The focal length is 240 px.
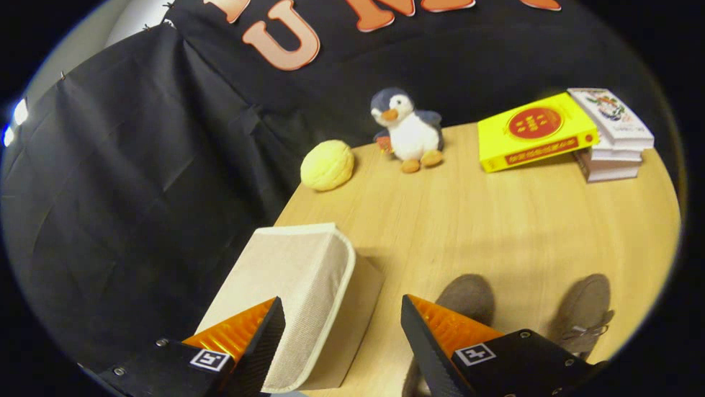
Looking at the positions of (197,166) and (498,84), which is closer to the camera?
(498,84)

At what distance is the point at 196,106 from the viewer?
84.2 centimetres

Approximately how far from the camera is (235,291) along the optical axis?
30.9 cm

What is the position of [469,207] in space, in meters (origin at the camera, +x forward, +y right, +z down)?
(0.417, 0.227, 0.018)

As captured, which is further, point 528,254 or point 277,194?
point 277,194

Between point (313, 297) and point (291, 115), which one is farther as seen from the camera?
point (291, 115)

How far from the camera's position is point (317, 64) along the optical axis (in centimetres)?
73.1

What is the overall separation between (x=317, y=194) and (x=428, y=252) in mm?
427

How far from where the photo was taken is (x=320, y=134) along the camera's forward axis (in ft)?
3.556

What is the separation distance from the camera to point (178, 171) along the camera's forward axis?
77.7 cm

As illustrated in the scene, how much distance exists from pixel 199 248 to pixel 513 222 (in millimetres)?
1048

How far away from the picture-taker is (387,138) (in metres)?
0.616

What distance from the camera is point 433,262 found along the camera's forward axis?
378mm

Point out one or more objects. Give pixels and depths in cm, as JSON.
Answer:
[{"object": "penguin toy", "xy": [407, 128], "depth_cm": 55.5}, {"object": "wooden table", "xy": [505, 223], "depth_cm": 34.9}, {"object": "yellow round plush", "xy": [327, 165], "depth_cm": 66.6}, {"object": "beige fabric storage box", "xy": [295, 288], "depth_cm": 25.6}, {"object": "yellow book", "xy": [533, 130], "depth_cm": 34.9}]

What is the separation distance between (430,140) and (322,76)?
1.705ft

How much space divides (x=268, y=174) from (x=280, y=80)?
0.506 meters

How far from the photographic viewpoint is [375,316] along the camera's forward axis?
1.159ft

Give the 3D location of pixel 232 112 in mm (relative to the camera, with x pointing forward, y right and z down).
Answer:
(948, -558, -476)
